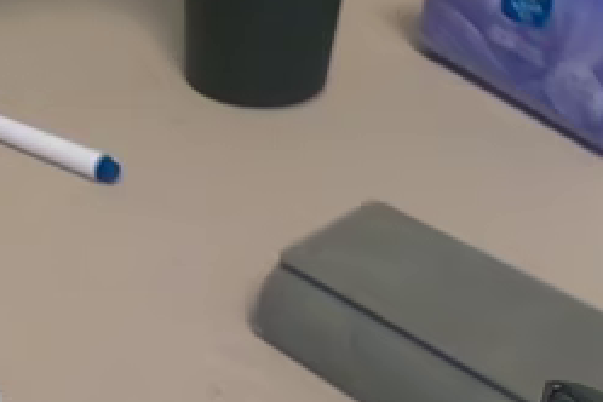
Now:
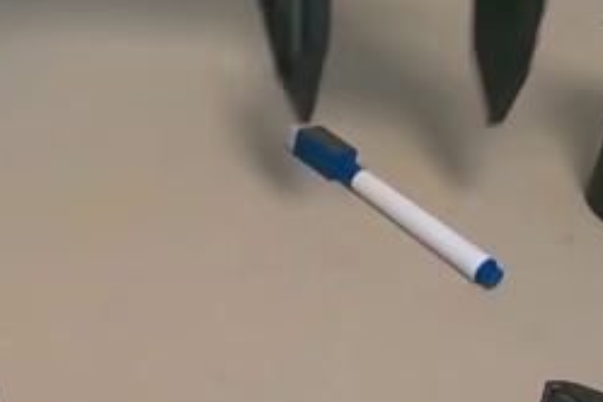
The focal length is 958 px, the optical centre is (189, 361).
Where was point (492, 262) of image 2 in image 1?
[107, 158]
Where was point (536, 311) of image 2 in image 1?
[162, 192]
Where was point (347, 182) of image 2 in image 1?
out of view
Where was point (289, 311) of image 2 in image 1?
out of view
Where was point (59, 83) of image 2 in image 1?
out of view
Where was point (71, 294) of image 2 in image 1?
out of view
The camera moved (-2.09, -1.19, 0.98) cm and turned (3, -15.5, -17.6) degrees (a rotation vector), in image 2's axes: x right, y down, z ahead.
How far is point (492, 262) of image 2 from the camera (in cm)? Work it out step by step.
Match in image 1: (107, 158)
Lens distortion: small
With the camera's turn undone = (107, 158) rotated by (-3, 15.5, 17.6) degrees = (423, 230)
Parallax in x = 423 − 492 = -69 px
Pixels from centre = 423 − 189 = 234 px
Depth = (focal length × move right − pixels from centre × move ahead) ÷ parallax = (958 × (-2.09) − 234 × 0.98) ÷ (-69) = (-2002.22 − 229.32) ÷ (-69) = -2231.54 ÷ (-69) = 32.3 cm
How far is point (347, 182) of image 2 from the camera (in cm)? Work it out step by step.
Match in image 1: out of view, so can't triangulate
Estimated depth ≈ 37.1 cm
